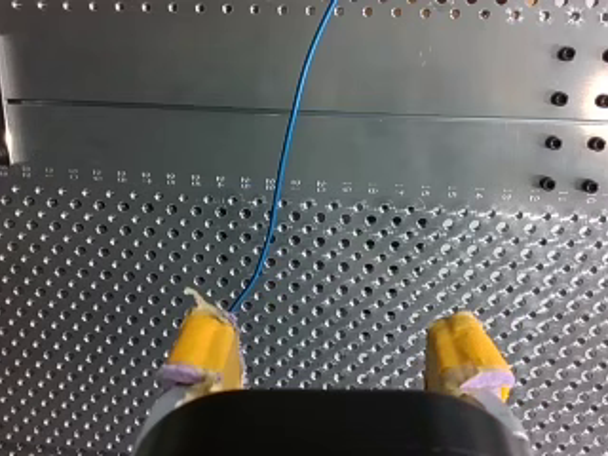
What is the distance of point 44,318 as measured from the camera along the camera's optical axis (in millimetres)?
507

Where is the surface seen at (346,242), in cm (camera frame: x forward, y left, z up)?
(45.4, -3.4, -1.1)

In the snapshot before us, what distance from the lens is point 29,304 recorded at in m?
0.506

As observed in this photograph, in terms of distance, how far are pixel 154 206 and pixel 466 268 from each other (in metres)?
0.252

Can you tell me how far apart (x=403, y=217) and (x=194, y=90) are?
18.5 cm

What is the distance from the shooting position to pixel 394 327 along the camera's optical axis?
0.464m

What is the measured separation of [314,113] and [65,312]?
0.278 m

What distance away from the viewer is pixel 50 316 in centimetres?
50.5

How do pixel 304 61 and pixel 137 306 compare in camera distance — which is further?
pixel 137 306

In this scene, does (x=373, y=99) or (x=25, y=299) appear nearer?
(x=373, y=99)

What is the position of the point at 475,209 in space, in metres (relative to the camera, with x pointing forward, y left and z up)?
(0.429, -0.130, 0.014)

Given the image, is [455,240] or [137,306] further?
[137,306]

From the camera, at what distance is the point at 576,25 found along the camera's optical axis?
0.386 meters

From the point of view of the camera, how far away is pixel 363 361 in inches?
18.80

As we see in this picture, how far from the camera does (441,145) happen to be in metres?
0.419

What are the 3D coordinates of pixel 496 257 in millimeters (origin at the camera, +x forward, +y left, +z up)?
(436, -149, -23)

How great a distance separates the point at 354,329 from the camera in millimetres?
469

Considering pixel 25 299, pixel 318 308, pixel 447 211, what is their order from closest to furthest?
pixel 447 211 → pixel 318 308 → pixel 25 299

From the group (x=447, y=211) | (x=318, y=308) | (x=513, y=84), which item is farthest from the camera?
(x=318, y=308)

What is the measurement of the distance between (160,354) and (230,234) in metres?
0.130

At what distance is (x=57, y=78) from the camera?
17.62 inches

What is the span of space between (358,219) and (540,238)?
0.139 m

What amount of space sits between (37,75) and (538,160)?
1.251ft
